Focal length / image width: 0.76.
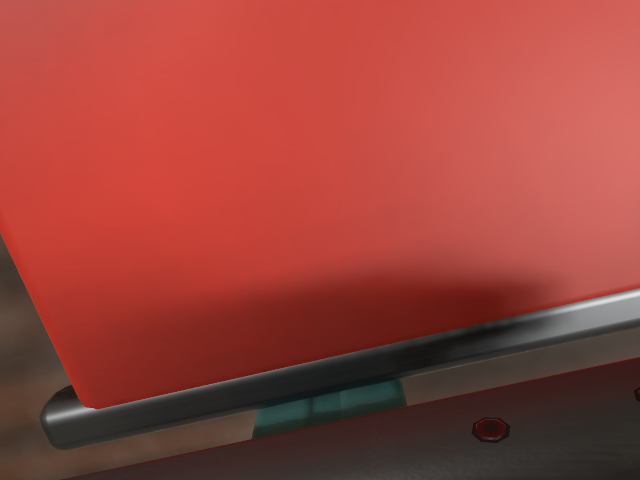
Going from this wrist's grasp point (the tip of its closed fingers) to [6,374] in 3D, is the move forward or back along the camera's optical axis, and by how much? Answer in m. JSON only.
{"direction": "forward", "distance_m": 0.049}

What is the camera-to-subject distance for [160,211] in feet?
0.284

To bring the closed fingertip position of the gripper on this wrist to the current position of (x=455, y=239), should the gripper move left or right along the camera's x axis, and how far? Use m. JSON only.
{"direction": "right", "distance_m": 0.017}

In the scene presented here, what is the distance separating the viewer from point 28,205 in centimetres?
8.7

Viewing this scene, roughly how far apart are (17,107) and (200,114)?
3.1 cm

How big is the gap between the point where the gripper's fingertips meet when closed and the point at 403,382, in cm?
7.3

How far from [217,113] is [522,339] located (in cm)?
6.8

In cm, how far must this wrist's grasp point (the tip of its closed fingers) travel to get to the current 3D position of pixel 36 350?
15.0

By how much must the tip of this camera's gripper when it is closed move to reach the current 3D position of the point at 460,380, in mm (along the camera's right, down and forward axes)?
(58, 48, 43)

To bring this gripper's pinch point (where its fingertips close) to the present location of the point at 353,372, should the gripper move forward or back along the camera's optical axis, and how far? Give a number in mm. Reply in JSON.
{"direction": "back", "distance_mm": 90}

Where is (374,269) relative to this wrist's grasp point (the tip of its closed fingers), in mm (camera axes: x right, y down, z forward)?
(3, -11, -96)

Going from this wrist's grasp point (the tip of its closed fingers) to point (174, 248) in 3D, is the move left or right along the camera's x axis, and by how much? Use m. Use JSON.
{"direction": "left", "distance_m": 0.033}

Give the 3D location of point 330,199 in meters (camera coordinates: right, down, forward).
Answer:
(0.002, -0.007, 0.085)

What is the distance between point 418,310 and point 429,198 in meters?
0.021

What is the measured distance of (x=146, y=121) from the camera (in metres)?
0.082

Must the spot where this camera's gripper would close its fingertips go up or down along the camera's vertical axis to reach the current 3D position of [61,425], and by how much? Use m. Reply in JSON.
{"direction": "down", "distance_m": 0.021}

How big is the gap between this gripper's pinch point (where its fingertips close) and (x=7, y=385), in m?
0.173

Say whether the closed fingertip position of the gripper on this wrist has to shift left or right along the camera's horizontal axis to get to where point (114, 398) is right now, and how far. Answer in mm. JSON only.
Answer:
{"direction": "left", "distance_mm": 48}

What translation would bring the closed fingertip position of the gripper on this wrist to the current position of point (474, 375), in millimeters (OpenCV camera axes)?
(64, 45, 42)

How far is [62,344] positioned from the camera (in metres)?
0.095
